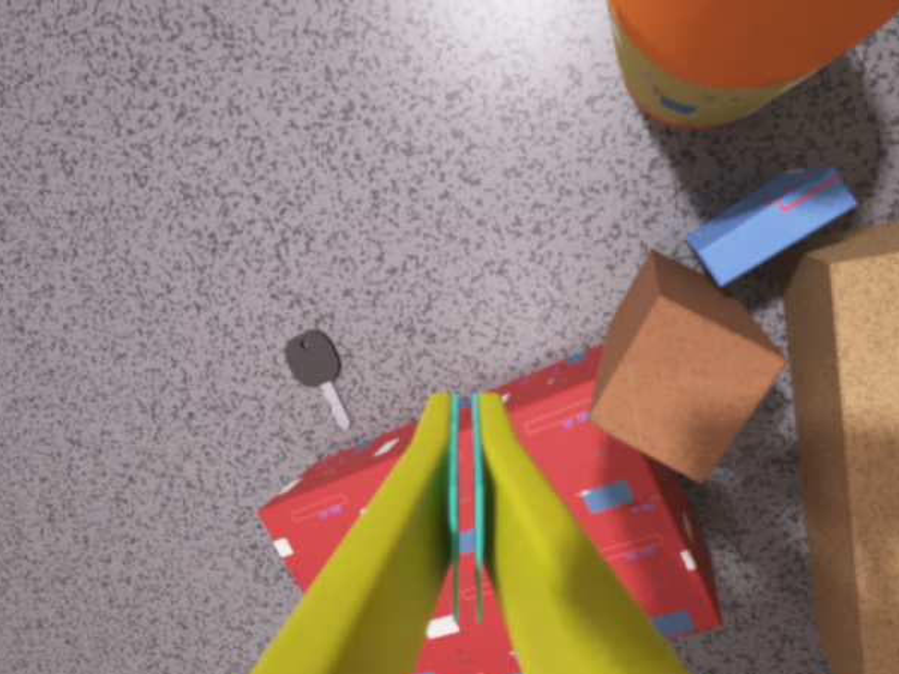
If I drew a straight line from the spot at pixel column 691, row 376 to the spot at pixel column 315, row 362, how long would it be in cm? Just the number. 20.3
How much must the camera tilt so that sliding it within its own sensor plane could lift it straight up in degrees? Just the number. 68
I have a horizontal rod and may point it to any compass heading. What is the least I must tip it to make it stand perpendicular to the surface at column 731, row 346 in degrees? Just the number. 89
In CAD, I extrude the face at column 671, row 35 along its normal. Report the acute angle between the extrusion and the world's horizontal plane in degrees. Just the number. 29
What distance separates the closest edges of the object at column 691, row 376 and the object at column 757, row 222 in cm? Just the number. 0.3
